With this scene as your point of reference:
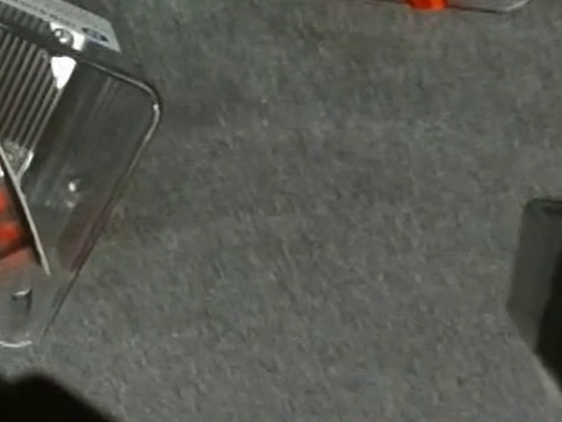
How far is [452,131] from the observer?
15.86 inches

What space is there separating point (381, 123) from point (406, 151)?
0.02 meters

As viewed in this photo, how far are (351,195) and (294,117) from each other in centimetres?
4.1

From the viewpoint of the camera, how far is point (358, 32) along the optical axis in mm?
377

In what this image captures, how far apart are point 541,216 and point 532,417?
12.92 inches

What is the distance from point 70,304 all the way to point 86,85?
9.7 centimetres

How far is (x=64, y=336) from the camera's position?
41.8cm

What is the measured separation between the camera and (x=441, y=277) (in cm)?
43.4

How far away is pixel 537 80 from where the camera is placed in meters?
0.40

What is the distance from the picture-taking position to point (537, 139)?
0.41 meters

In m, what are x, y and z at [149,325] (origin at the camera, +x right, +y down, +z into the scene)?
(-0.054, 0.047, 0.422)

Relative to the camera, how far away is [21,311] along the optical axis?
0.32 metres

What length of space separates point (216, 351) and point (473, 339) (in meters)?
0.10

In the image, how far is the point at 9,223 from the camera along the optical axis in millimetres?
286

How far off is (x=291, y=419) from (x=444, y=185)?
0.12 metres

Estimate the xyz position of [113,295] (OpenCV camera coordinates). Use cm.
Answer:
(-6.8, 3.5, 41.3)

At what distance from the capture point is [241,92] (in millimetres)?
380

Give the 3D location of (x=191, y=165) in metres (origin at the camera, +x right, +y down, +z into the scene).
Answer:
(-0.034, -0.017, 0.391)
